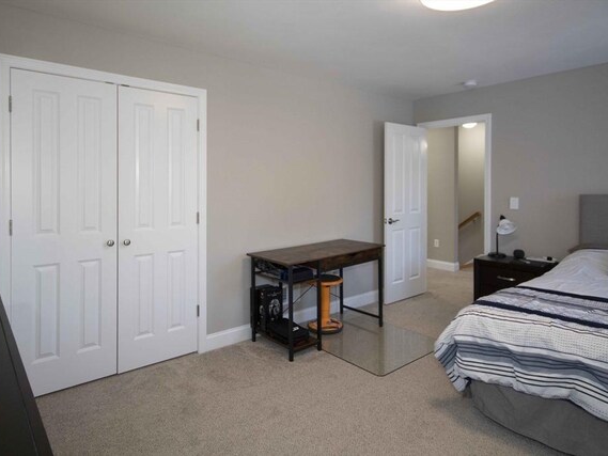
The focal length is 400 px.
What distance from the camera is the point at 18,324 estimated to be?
2.42m

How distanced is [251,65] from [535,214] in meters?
3.10

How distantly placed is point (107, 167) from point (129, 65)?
73cm

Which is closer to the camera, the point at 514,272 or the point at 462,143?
the point at 514,272

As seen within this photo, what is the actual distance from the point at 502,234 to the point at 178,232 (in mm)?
3189

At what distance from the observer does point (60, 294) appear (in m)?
2.56

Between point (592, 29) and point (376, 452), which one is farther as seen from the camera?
point (592, 29)

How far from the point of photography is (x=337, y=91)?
4110 millimetres

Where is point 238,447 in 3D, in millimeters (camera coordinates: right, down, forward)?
(-335, 1127, 2045)

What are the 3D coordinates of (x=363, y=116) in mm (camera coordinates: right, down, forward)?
(651, -1216, 4413)

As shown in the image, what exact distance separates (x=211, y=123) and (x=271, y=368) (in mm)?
1953

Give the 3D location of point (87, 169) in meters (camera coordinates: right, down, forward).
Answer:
(-1.44, -0.39, 2.62)

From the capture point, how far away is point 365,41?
9.69ft

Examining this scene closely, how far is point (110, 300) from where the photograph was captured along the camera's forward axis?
9.08 ft

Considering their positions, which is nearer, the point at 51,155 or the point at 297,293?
the point at 51,155

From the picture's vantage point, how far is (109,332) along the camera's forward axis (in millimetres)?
2769

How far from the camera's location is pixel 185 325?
124 inches

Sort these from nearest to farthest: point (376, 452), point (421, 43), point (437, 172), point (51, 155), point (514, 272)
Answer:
point (376, 452), point (51, 155), point (421, 43), point (514, 272), point (437, 172)

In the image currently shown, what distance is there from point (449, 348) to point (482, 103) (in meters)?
3.06

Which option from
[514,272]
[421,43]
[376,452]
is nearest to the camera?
[376,452]

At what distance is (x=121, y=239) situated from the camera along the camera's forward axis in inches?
110

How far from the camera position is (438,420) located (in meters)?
2.32

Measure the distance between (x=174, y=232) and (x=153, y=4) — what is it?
60.0 inches
